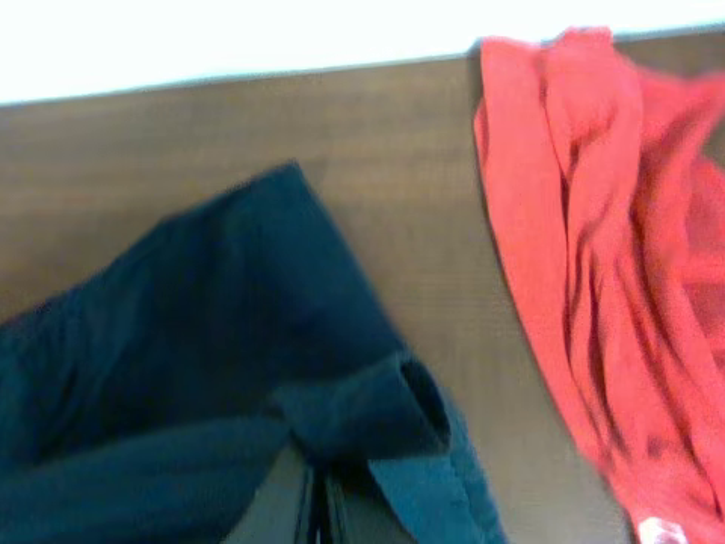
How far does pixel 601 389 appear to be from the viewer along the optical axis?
13.17 inches

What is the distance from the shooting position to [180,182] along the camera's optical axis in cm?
46.9

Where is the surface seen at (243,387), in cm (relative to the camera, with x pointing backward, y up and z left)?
(-38.9, -9.3, 9.6)

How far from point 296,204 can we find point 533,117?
205mm

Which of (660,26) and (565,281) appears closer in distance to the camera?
(565,281)

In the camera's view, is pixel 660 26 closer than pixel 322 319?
No

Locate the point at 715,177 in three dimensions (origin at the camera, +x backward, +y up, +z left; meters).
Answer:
(-0.370, 0.067, -0.250)

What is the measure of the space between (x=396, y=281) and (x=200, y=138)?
0.25 meters

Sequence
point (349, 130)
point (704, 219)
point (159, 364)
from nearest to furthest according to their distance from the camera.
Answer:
point (704, 219), point (159, 364), point (349, 130)

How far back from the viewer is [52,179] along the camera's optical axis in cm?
50.1

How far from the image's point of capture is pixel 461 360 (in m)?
0.37

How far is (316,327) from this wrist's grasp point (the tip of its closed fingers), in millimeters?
300

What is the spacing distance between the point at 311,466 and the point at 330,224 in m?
0.35

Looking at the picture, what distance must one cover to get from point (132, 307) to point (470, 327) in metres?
0.29

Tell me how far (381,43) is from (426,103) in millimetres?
74

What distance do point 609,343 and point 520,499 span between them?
0.12 metres

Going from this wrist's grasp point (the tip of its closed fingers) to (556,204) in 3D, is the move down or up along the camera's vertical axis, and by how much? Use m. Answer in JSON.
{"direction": "up", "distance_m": 0.085}

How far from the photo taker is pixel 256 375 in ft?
1.28

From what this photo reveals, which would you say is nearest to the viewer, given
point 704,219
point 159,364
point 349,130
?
point 704,219

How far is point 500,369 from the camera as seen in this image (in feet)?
1.19

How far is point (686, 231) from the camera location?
349 millimetres

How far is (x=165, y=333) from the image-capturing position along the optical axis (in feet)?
1.37

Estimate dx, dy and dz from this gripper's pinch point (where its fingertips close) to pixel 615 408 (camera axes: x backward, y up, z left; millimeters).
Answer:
(-229, -52, -167)

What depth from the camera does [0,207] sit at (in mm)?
500

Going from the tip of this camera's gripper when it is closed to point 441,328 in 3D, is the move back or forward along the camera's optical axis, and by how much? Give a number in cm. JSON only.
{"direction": "forward", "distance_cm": 28.4}

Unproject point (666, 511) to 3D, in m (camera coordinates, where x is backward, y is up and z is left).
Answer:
(-0.299, -0.139, -0.175)

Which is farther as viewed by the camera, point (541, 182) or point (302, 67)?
point (302, 67)
